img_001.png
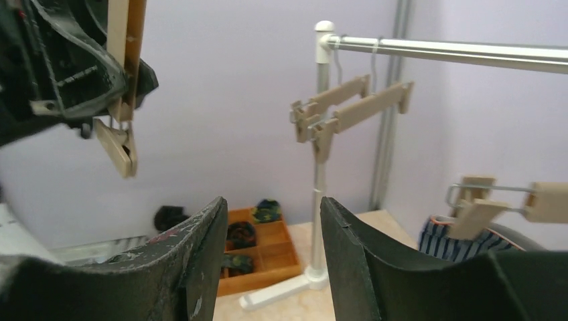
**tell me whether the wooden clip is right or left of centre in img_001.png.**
Right

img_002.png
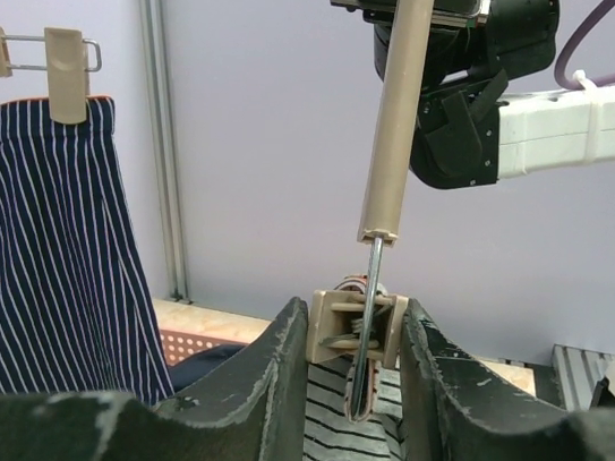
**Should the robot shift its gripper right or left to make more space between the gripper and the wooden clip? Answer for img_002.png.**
Right

